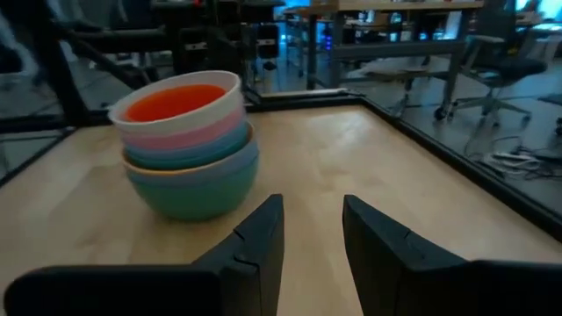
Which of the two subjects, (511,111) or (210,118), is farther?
(511,111)

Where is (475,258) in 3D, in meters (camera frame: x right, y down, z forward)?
(0.201, 0.105, 0.295)

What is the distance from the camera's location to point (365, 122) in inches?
25.96

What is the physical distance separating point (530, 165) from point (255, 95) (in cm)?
211.8

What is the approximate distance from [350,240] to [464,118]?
326.9cm

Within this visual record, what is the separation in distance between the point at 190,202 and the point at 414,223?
0.268 m

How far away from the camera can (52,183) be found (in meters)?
0.457

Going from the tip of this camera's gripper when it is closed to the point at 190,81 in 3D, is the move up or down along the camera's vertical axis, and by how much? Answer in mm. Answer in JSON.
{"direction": "up", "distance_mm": 124}

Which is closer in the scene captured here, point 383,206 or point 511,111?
point 383,206

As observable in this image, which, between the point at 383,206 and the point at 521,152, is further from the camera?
the point at 521,152

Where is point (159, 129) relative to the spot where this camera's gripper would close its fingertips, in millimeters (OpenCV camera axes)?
(-132, -47, 167)

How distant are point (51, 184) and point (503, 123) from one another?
3.281 meters

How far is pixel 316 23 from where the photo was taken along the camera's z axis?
2.623m

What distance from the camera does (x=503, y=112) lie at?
286.2 centimetres

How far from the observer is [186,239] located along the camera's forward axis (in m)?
0.333

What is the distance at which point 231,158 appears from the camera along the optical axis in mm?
320

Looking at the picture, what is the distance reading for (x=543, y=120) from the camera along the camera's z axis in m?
2.649

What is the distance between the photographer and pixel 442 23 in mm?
2520

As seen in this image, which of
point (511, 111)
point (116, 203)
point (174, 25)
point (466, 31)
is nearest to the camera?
point (116, 203)

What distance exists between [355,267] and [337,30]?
2276mm

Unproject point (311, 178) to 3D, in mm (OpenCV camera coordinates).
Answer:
(43, 31, 448)

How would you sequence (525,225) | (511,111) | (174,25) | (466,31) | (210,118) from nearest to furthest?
(210,118) < (525,225) < (174,25) < (466,31) < (511,111)

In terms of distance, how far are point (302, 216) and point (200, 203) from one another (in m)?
0.128

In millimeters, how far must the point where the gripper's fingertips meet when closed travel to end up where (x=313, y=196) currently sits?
300

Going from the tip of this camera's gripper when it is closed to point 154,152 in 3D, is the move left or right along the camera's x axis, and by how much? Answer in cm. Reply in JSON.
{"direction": "left", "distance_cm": 14.3}

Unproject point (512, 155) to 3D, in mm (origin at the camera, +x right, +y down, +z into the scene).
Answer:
(1667, -22, 2055)

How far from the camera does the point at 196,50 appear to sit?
0.536 metres
